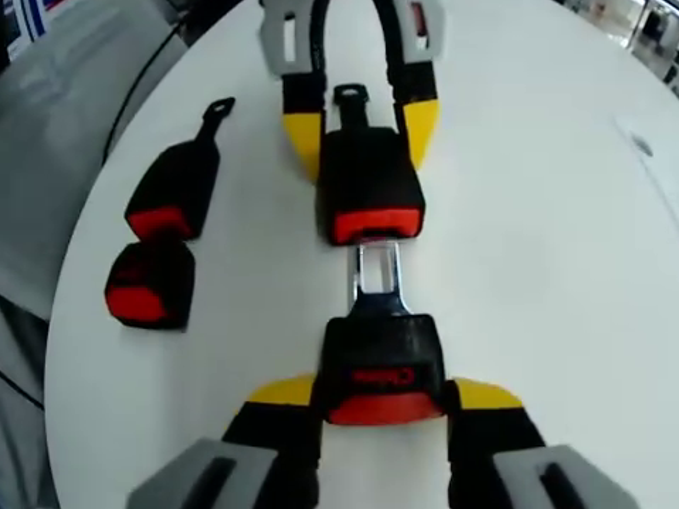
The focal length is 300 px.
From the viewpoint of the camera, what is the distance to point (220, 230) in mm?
177

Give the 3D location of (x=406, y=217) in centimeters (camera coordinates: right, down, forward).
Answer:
(3.2, -1.8, 14.1)

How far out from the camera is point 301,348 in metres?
0.140

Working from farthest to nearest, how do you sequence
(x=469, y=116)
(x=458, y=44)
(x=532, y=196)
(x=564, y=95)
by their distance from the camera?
(x=458, y=44) → (x=564, y=95) → (x=469, y=116) → (x=532, y=196)

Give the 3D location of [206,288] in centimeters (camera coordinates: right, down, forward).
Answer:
(-7.6, 1.9, 15.9)

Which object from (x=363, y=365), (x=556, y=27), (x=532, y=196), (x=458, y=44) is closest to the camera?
(x=363, y=365)

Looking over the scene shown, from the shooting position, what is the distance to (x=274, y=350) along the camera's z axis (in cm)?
14.0

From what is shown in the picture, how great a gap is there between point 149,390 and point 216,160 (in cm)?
15.4

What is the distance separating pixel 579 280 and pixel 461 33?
0.385m

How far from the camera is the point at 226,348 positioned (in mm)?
142

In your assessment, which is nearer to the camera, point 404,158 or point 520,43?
point 404,158

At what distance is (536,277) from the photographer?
14.6 cm

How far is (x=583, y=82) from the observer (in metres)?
0.268

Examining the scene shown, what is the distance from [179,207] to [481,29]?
1.623 feet

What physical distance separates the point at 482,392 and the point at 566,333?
8.8cm

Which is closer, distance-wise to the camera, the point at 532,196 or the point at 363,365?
the point at 363,365

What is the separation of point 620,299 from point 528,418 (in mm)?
146

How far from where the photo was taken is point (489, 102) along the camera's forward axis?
8.93 inches

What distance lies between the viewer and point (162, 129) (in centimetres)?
24.2

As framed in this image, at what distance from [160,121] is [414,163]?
262 mm

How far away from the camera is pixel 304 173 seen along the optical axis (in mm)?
193

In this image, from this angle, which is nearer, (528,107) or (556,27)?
(528,107)

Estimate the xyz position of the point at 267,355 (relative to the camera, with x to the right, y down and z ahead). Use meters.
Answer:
(-0.036, 0.049, 0.140)
